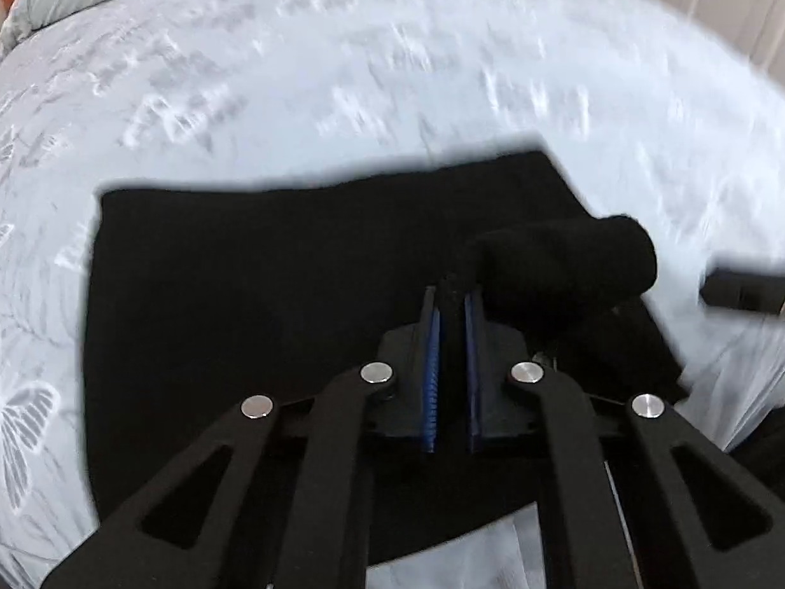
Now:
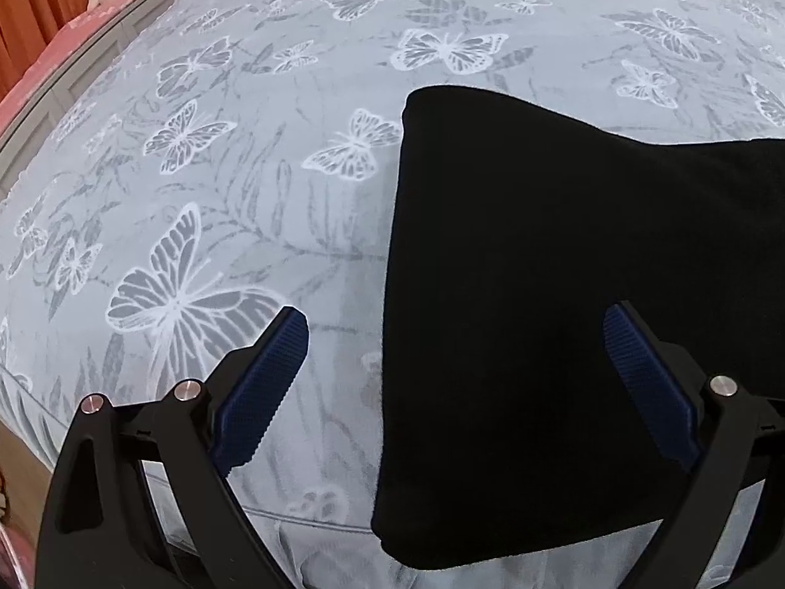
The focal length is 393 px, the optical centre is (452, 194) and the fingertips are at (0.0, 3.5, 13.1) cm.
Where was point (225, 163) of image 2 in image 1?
[8, 267]
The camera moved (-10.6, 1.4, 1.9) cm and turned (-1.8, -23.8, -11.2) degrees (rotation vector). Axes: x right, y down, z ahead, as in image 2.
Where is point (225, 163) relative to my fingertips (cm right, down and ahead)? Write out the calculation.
Same point in image 1: (8, 267)
Lens distortion: too large to triangulate
Depth ≈ 28.3 cm
Right of the camera ≈ -18.7 cm
Down from the camera ≈ -2.6 cm
From the fingertips = (right, down, depth) - fingertips = (-18.7, -2.6, 28.3) - (0.0, 3.5, 13.1) = (-18.7, -6.1, 15.2) cm
Between the fingers? no
